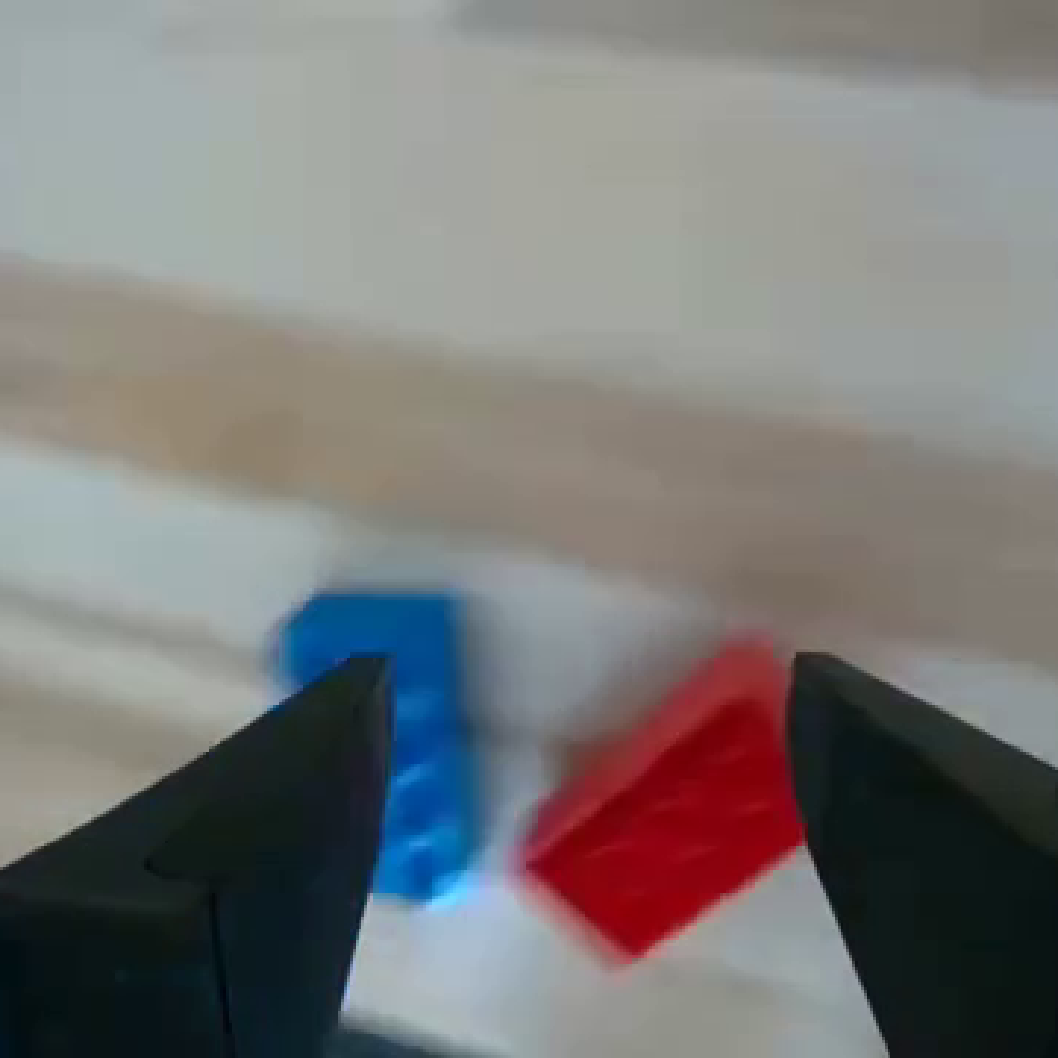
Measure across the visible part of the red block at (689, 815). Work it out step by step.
True size ≈ 3.8 cm
Edges: (623, 726), (742, 887)
Size in the image = sqrt((742 - 623)^2 + (887 - 726)^2) = 200 px
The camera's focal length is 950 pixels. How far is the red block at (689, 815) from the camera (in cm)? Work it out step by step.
Depth = focal length * true size / size in the image = 950 * 3.8 / 200 = 18.1 cm
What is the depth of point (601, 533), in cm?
18.2
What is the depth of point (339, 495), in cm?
19.3
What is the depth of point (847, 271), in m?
0.151
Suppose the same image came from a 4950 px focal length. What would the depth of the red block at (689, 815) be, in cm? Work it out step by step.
Depth = focal length * true size / size in the image = 4950 * 3.8 / 200 = 94.0 cm
